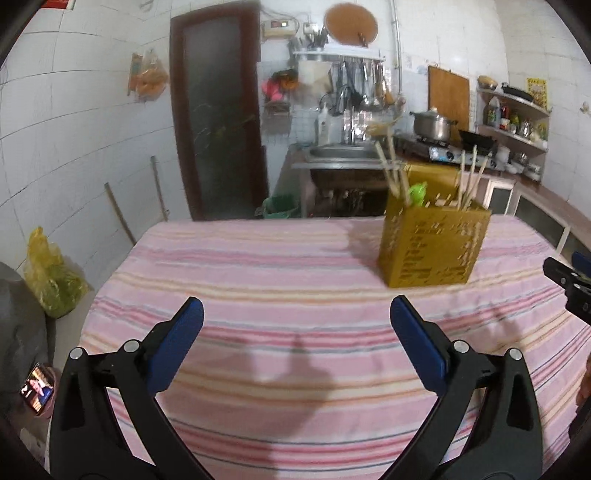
> Of point (433, 292) and point (308, 367), which lies nearer to the camera?
Point (308, 367).
> Which of point (192, 171) and point (405, 102) is the camera farther from?
Point (192, 171).
> What's the z-distance of point (324, 112) from the camera?
Around 51.1 inches.
> Would you say point (196, 291) is behind point (261, 47), depth-wise, from the camera's view? Yes or no?
No.
> Find the real distance, not the image one, between point (405, 102) and point (261, 47).
Around 40.8 inches.
